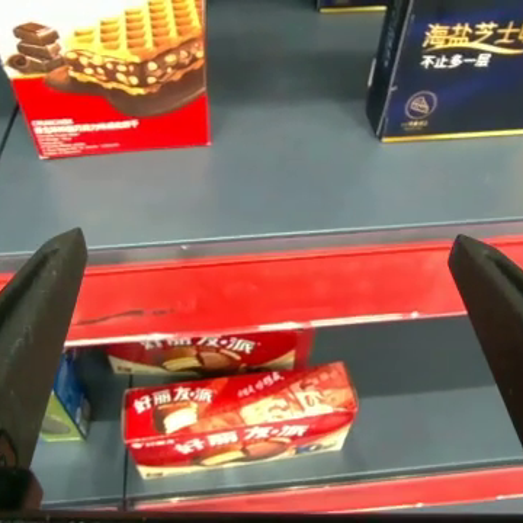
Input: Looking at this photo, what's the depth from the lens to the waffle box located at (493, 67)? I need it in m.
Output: Somewhere near 0.249m.
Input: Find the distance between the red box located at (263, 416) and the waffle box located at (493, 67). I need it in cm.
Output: I'd say 36.8cm.
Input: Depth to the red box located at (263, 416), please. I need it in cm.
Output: Approximately 48.4cm.
